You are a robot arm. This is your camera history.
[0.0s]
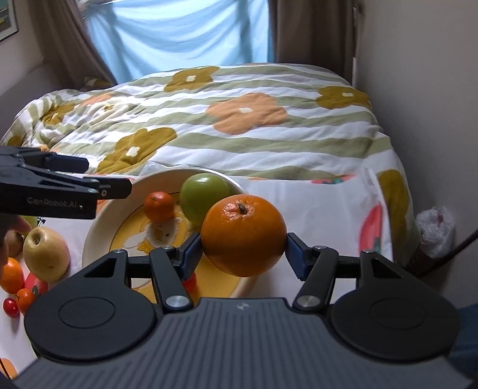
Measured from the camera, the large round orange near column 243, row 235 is 114 mm away.
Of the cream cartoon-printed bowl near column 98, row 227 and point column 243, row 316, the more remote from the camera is the cream cartoon-printed bowl near column 98, row 227.
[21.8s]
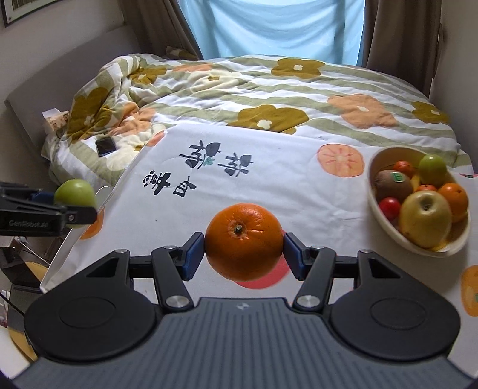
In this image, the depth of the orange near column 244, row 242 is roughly 120 mm.
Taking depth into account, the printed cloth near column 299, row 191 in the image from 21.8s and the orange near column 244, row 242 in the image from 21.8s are 196 mm apart.
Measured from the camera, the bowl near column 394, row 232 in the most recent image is 202 mm away.
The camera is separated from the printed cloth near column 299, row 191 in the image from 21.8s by 298 mm.
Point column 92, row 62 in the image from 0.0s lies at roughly 1190 mm from the camera.
